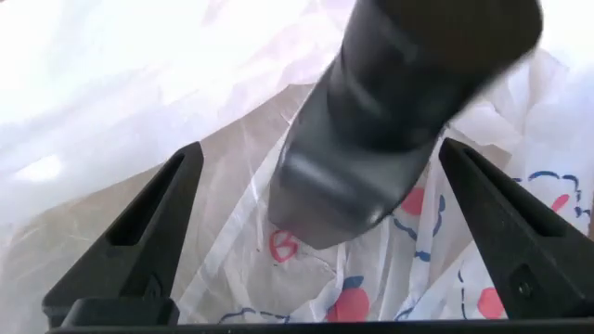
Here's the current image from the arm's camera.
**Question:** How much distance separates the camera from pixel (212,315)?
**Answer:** ~14.4 centimetres

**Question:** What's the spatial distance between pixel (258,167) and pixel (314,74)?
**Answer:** ~5.6 centimetres

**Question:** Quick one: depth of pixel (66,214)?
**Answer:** ~13.8 centimetres

